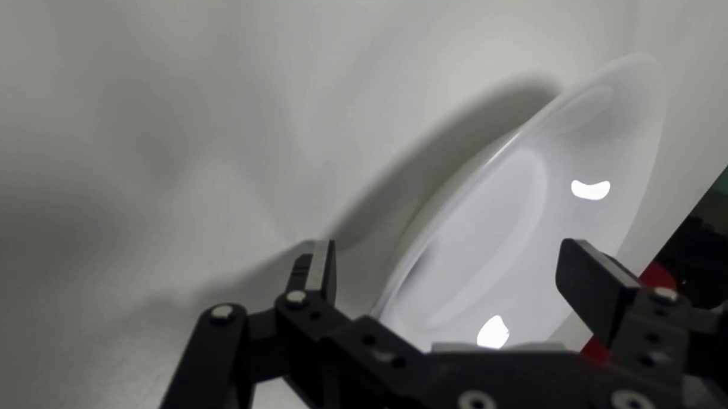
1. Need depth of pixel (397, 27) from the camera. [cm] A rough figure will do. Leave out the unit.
13
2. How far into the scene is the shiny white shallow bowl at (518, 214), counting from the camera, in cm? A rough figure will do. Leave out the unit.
24
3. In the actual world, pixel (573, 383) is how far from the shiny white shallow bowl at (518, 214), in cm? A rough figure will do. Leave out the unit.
17
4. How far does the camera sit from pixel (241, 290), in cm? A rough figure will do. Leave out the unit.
14
